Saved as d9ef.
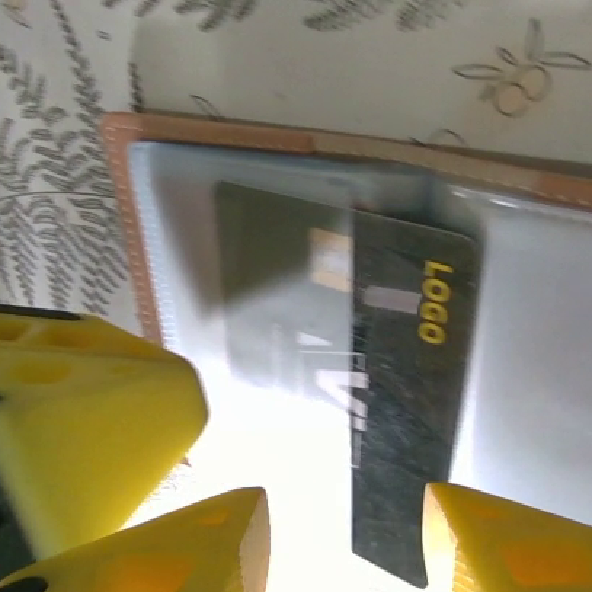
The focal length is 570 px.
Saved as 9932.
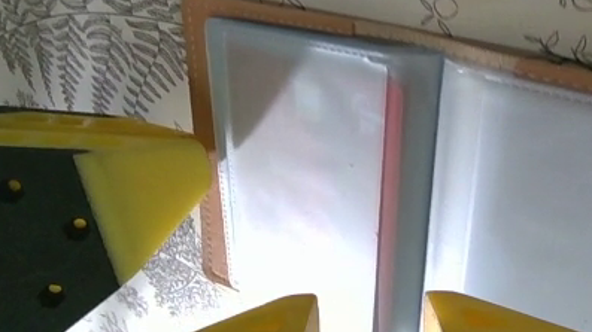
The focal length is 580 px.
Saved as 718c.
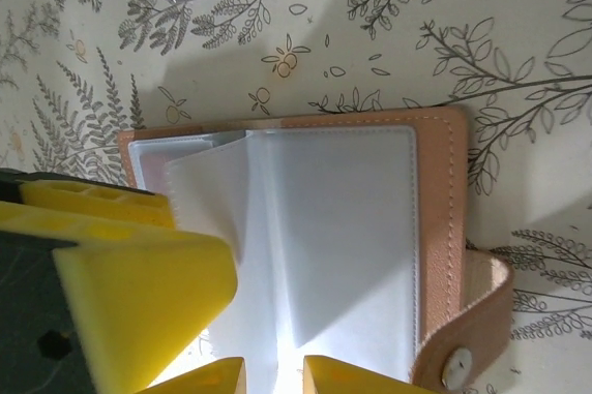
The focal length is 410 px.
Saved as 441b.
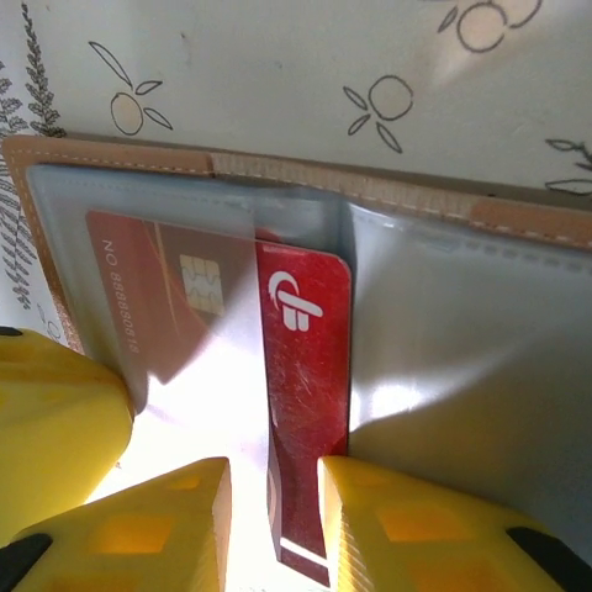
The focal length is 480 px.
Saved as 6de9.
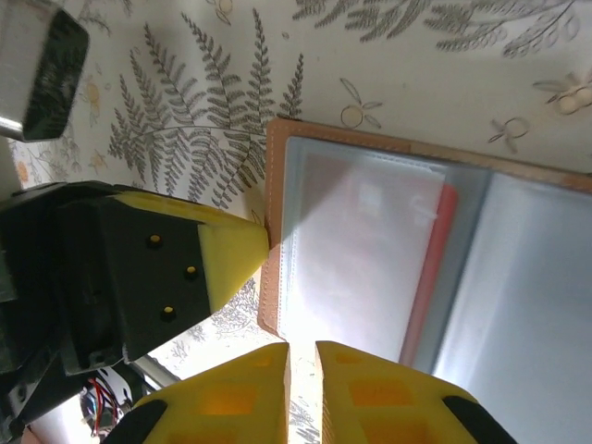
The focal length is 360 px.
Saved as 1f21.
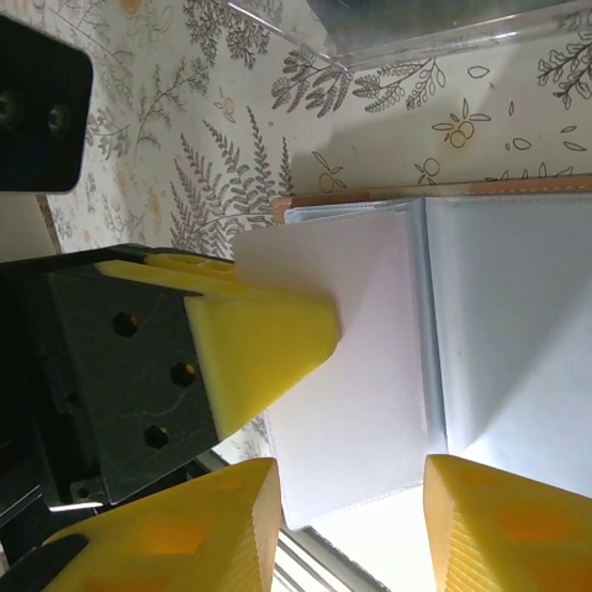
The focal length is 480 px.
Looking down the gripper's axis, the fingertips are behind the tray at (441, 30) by 8.5 cm.
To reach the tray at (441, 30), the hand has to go right.
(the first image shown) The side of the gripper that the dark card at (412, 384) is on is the right.
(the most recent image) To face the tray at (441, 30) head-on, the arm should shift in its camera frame up.
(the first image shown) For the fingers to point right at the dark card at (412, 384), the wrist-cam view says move up.
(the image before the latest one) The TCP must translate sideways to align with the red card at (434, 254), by 4.2 cm to the right.
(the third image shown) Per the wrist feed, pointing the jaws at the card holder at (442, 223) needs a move up.
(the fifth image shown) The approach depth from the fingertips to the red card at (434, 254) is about 3.0 cm.
